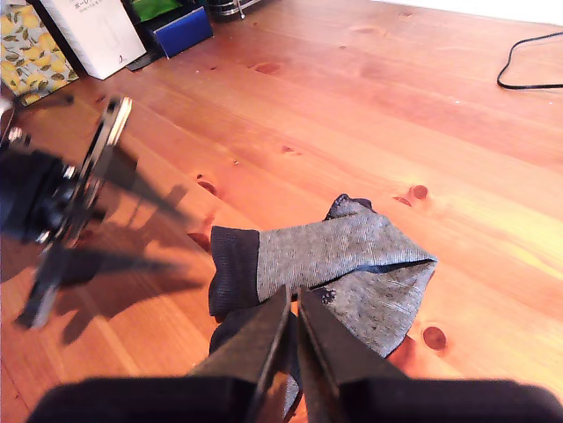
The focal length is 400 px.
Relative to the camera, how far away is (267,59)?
1.897ft

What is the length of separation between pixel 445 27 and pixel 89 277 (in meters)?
0.51

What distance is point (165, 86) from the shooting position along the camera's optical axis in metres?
0.59

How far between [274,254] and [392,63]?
324 millimetres

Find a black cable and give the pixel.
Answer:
[529, 86]

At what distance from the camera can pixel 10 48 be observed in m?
0.61

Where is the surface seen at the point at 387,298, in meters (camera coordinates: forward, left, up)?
(0.263, -0.066, -0.057)

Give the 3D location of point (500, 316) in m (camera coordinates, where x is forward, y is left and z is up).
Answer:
(0.252, -0.133, -0.066)

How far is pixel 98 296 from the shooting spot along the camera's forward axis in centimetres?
34.0

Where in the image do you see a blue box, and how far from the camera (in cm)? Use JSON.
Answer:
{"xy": [180, 30], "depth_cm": 64.9}

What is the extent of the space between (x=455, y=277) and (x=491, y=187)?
0.09m

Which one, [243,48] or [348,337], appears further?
[243,48]

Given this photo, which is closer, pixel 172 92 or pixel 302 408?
pixel 302 408

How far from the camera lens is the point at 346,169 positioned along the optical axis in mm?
378

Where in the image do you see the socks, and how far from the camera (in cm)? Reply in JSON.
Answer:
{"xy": [352, 256], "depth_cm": 27.7}

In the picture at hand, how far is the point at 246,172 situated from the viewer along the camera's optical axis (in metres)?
0.41

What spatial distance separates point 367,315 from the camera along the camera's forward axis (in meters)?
0.26

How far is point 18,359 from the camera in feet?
1.03

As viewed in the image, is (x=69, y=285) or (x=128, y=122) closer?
(x=69, y=285)

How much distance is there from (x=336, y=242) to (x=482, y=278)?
0.10 metres
